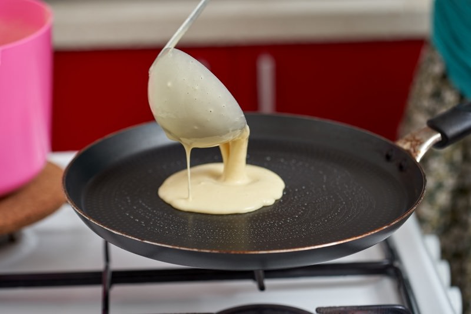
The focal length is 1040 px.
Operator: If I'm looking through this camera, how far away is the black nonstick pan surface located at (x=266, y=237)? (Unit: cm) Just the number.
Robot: 66.5
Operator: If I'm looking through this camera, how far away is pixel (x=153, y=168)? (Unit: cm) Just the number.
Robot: 76.9
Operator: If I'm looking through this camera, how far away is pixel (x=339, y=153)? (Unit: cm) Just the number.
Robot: 78.3
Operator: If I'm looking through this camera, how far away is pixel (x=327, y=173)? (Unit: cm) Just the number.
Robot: 75.3
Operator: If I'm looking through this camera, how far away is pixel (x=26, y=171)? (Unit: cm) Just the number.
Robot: 73.0
